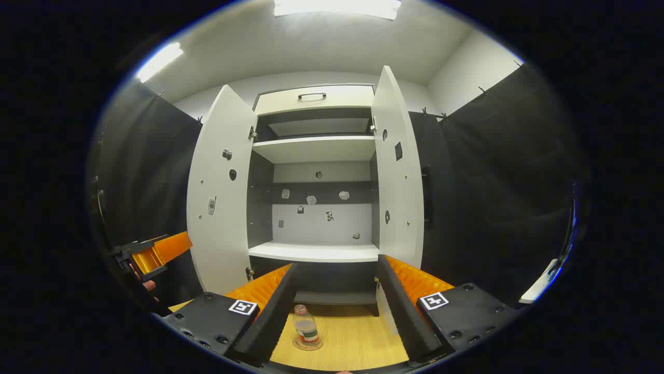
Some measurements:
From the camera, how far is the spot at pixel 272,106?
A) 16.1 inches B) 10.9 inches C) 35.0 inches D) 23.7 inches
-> D
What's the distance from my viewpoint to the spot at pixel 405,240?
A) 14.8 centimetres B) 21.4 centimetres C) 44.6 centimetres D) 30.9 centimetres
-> D
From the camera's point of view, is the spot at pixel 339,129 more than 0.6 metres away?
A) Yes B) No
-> A
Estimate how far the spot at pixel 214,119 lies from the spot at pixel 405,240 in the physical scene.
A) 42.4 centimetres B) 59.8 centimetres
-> B
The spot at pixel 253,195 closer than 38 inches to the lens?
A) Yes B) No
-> A
